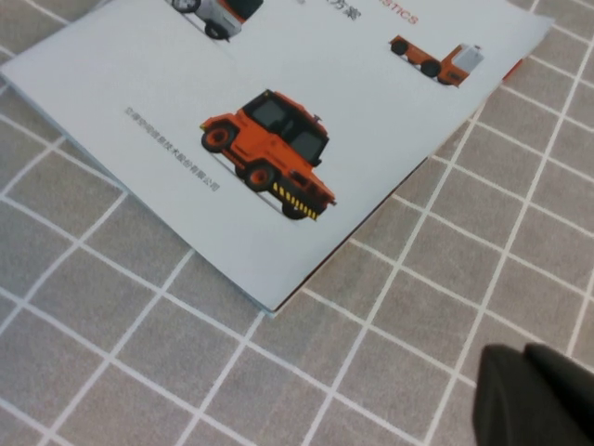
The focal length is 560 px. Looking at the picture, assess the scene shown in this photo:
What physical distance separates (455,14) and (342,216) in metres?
0.19

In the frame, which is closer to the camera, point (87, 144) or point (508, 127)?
point (87, 144)

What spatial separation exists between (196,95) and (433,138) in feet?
0.48

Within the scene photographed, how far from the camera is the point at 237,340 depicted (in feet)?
0.90

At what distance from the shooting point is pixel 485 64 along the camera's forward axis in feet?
1.25

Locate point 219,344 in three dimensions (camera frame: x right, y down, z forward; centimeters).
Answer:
(-3.6, 5.2, 27.1)

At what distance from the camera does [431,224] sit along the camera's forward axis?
32.0cm

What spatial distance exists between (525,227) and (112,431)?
9.64 inches

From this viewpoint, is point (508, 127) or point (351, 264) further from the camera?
point (508, 127)

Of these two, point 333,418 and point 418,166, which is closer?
point 333,418

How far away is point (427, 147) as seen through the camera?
341 mm

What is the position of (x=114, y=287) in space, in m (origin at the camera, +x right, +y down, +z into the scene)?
(-0.088, 0.025, 0.277)

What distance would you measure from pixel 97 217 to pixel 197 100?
92 millimetres

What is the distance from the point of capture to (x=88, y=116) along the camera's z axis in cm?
31.7

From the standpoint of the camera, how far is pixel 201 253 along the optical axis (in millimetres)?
289

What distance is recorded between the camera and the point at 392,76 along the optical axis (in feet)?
1.19

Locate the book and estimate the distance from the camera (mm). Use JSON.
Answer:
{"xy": [277, 111], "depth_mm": 338}

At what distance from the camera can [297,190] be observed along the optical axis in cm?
31.4
